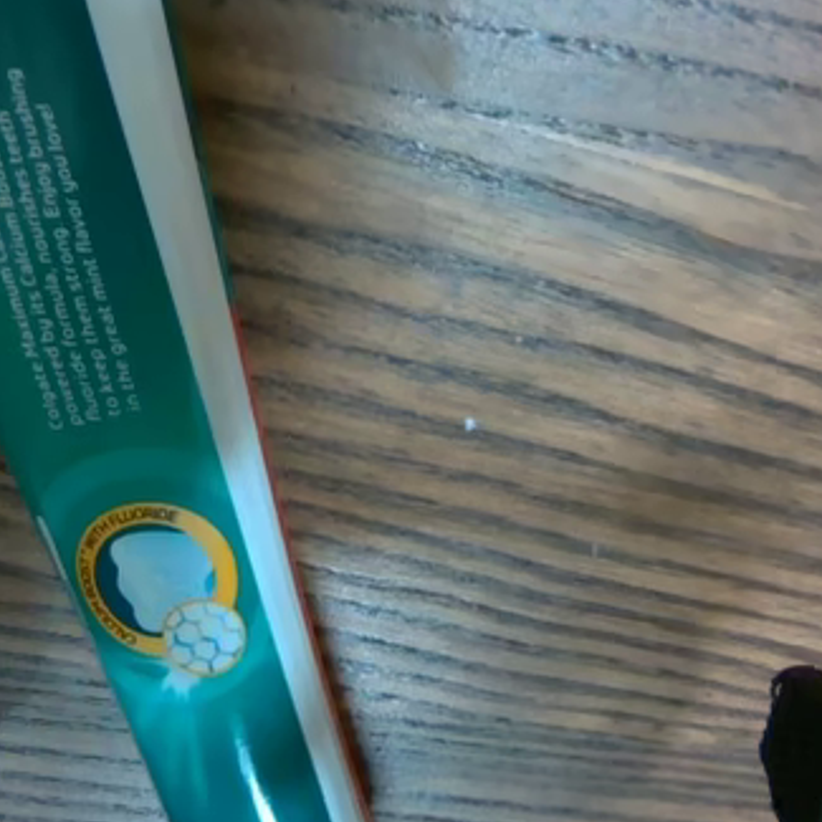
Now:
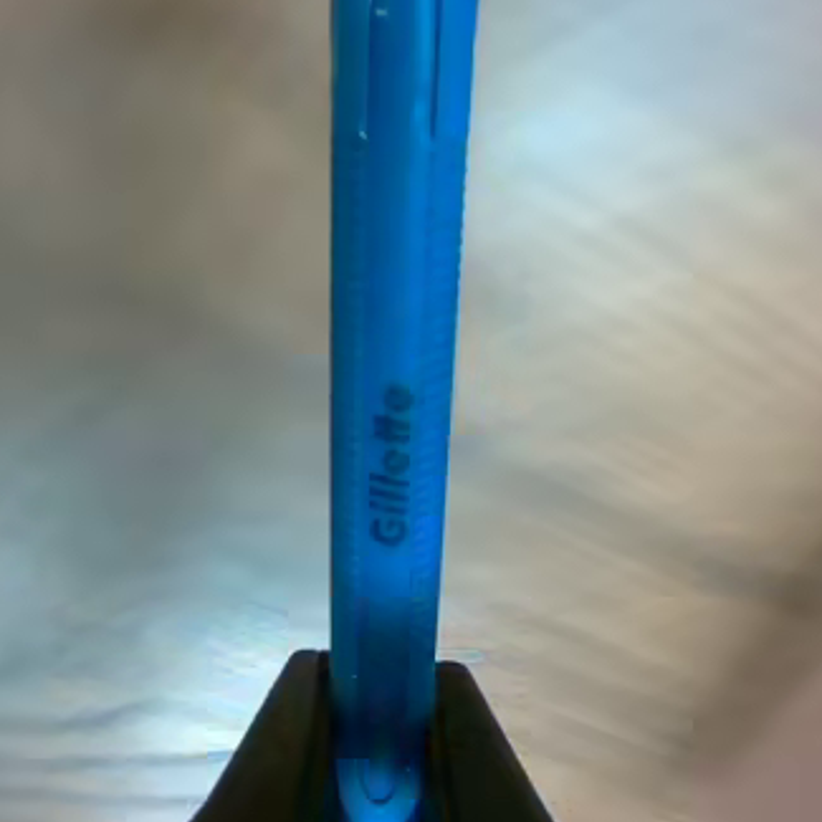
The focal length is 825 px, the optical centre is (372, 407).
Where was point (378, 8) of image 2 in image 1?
moved
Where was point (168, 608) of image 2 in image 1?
out of view
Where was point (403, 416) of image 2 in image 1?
moved
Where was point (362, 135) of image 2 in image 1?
moved
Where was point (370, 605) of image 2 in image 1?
moved
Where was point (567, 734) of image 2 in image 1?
out of view
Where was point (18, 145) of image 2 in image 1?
out of view
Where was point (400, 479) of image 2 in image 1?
moved
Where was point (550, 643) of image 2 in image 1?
out of view
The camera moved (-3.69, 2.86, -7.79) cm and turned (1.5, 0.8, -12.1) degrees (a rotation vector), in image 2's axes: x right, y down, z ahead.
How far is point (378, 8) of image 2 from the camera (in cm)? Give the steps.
In image 1: it moved, so can't triangulate
Depth ≈ 5.2 cm
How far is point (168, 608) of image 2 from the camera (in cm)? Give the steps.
In image 1: out of view, so can't triangulate
Depth ≈ 18.6 cm
